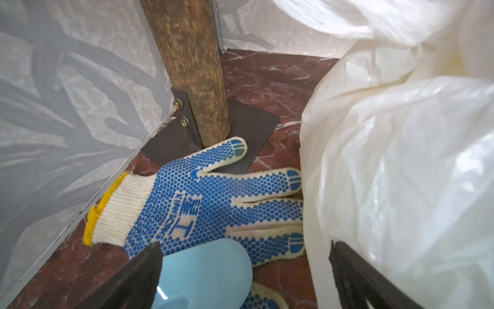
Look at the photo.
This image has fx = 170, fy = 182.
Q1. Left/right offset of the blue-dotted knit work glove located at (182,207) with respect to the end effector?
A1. 2.6 in to the left

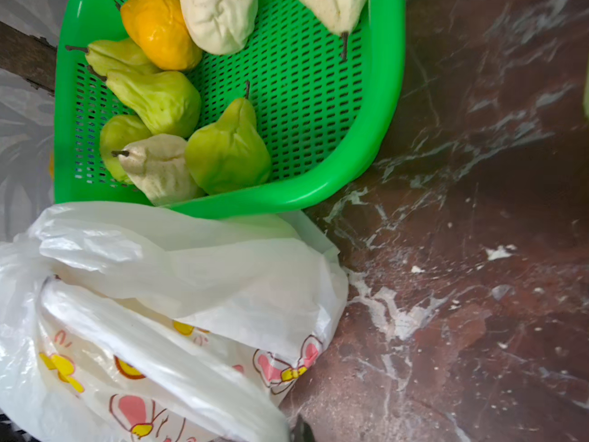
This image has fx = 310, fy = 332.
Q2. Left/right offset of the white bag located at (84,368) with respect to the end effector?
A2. 3.9 in to the left

